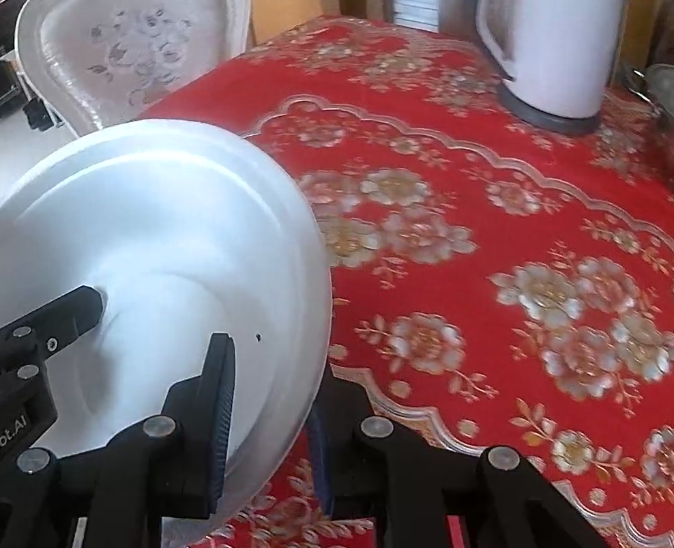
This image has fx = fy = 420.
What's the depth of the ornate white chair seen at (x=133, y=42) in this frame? Roughly 65 centimeters.
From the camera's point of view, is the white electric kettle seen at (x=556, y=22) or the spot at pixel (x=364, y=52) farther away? The spot at pixel (x=364, y=52).
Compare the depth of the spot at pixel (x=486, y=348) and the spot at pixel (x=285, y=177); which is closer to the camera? The spot at pixel (x=285, y=177).
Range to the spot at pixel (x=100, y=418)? Roughly 14 centimeters.
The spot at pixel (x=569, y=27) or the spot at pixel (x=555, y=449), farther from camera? The spot at pixel (x=569, y=27).
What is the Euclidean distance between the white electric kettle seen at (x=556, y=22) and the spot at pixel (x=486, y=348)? Roughly 32 centimeters.
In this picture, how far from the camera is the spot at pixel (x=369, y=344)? Roughly 27 centimeters.
